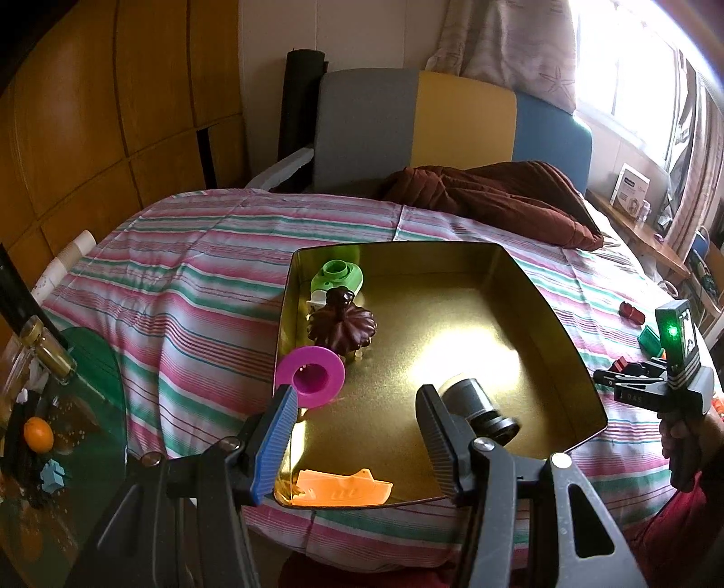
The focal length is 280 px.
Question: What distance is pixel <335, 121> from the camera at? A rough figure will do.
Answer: That's 34 inches.

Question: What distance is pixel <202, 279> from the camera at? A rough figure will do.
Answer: That's 14 inches.

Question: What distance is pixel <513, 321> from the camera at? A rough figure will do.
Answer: That's 12 inches.

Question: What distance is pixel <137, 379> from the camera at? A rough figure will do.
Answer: That's 9 inches.

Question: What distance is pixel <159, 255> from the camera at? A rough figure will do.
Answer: That's 16 inches.

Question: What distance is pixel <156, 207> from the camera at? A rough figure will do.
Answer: That's 23 inches.

